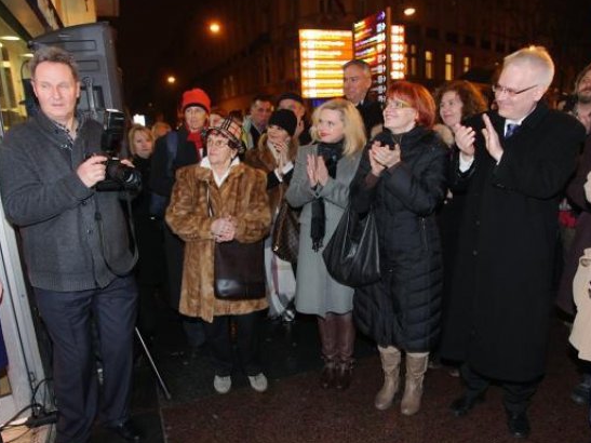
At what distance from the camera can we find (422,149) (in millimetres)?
2888

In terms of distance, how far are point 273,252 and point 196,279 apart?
0.76 meters

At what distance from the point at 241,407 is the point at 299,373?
623 millimetres

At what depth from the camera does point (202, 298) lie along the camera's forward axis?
3.31 meters

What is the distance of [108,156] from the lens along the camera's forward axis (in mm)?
2478

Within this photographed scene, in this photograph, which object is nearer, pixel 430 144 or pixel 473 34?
pixel 430 144

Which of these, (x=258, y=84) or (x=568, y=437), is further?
(x=258, y=84)

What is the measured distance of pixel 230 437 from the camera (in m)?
2.99

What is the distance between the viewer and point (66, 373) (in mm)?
2652

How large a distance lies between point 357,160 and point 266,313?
2224 mm

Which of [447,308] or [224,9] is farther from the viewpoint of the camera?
[224,9]

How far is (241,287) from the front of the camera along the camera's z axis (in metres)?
3.28

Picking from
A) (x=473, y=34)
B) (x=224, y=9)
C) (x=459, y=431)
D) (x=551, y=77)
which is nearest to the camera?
(x=551, y=77)

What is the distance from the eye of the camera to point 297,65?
3043 cm

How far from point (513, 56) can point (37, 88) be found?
2.57 metres

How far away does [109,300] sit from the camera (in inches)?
109

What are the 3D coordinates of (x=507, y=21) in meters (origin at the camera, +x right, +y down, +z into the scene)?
(17.24, -16.30, 37.61)

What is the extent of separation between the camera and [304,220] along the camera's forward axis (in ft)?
11.2

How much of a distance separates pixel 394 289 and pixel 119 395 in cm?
188

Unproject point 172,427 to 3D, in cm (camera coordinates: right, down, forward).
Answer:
(-82, 138, 313)

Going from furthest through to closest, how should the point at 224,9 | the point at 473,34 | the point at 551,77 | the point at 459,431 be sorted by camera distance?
the point at 224,9
the point at 473,34
the point at 459,431
the point at 551,77

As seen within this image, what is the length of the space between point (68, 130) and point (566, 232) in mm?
3973

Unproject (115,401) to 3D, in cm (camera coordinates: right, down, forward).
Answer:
(-115, 115, 299)
